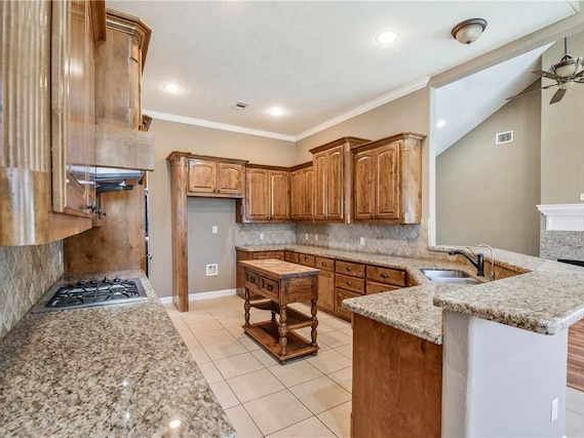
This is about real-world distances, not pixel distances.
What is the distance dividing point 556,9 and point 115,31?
10.8ft

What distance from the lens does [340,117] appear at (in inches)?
195

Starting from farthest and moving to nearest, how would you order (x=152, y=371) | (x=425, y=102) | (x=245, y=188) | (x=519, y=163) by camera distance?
(x=519, y=163) → (x=245, y=188) → (x=425, y=102) → (x=152, y=371)

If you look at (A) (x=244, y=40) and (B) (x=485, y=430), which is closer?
(B) (x=485, y=430)

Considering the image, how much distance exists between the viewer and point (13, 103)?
0.44m

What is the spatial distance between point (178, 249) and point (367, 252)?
9.23 feet

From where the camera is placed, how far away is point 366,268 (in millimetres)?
3687

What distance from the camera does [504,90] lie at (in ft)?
19.5

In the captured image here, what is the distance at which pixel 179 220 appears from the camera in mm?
4554

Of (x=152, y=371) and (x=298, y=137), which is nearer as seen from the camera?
(x=152, y=371)

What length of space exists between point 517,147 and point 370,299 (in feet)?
22.1

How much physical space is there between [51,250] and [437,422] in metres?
2.48

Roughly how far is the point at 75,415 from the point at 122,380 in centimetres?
18

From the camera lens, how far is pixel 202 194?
481 centimetres

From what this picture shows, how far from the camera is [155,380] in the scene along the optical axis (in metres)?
0.91

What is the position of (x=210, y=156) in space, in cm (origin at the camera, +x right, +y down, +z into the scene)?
(-130, -101, 492)

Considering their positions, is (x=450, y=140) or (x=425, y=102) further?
(x=450, y=140)

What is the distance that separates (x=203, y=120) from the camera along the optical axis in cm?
519

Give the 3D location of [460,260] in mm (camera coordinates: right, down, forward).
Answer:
(1800, 439, 3158)

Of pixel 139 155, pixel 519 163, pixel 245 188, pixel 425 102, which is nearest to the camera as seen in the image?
pixel 139 155

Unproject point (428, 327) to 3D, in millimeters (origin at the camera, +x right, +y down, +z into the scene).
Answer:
(553, 440, 1200)

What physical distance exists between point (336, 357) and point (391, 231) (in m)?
1.85

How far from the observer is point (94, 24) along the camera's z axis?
1.28 metres
